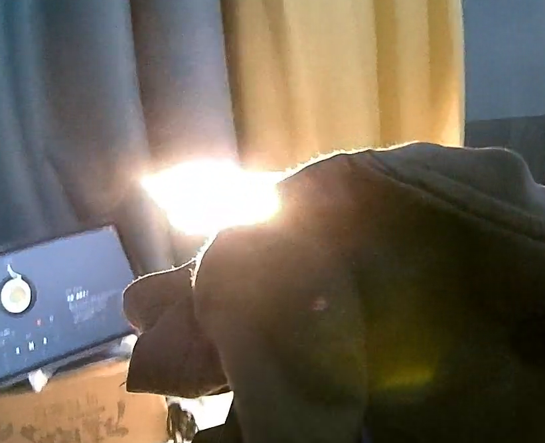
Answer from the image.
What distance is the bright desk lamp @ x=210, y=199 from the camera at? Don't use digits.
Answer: four hundred eighty-three millimetres
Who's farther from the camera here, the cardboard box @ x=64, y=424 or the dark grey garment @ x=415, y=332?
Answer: the cardboard box
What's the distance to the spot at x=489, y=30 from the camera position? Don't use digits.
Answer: one thousand fifty-three millimetres
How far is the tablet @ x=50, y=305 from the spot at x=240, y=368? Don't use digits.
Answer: four hundred sixty millimetres
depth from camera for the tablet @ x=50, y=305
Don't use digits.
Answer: four hundred fifty-four millimetres
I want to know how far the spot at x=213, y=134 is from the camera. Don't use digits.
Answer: five hundred twenty-seven millimetres
